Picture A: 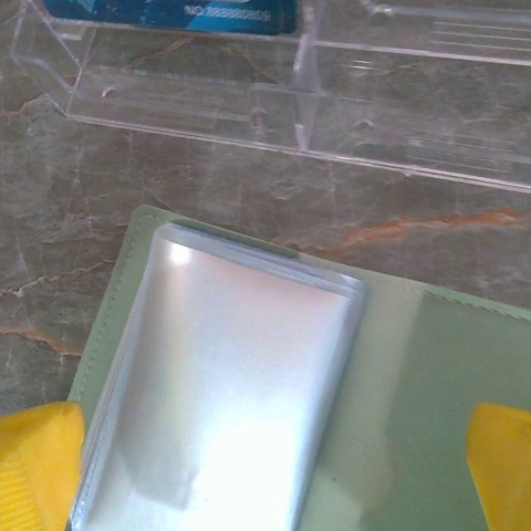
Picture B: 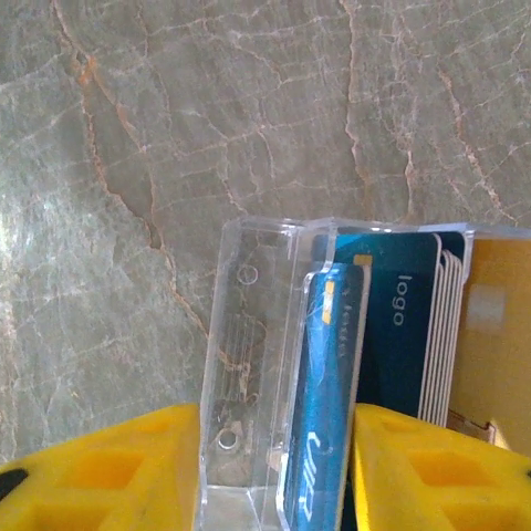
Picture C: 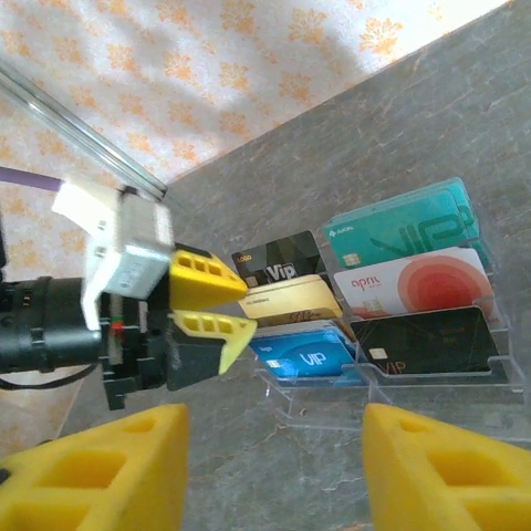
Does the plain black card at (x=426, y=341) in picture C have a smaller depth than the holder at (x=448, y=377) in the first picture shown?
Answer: No.
